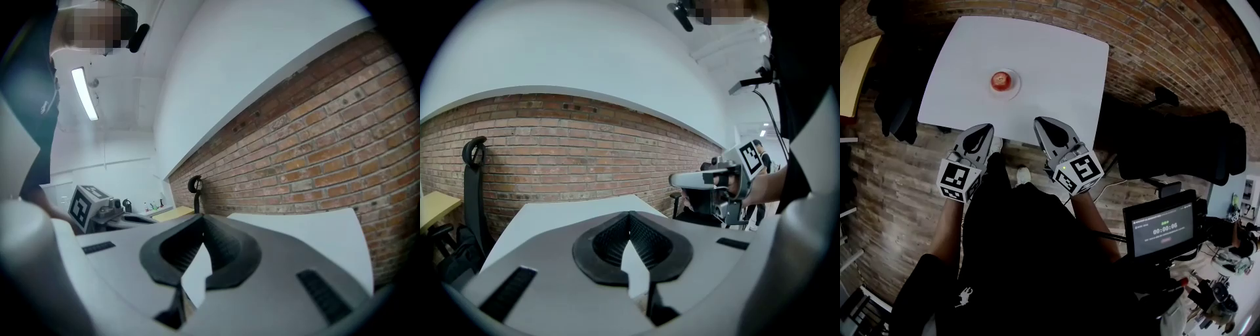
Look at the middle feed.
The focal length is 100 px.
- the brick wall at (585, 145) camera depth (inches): 23.1
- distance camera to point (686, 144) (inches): 44.4
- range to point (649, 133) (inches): 32.2
